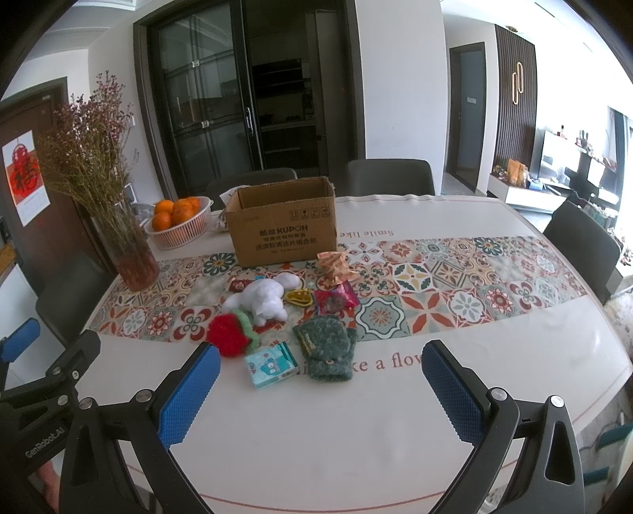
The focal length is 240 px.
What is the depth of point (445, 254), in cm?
54.6
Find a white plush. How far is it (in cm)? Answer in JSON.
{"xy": [263, 297], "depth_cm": 40.4}
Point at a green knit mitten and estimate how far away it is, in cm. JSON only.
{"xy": [328, 352], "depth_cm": 34.2}
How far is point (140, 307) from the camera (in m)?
0.488
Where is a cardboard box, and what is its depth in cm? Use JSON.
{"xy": [283, 222], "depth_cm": 49.5}
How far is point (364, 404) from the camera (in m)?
0.306
